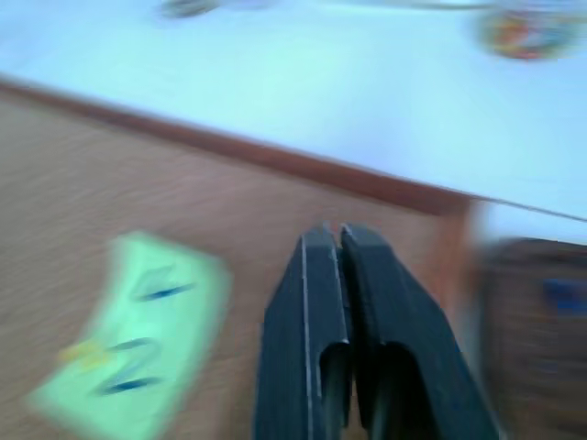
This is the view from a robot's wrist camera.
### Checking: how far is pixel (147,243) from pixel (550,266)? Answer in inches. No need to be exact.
It's about 7 inches.

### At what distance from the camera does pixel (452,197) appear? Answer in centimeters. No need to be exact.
About 18 centimeters.

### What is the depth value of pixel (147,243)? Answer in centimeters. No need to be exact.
Roughly 18 centimeters from the viewpoint.

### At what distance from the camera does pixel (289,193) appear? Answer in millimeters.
Estimated at 190 millimeters.

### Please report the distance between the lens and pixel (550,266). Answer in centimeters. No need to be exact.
15 centimeters or so.

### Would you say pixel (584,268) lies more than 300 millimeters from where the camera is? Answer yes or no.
No.

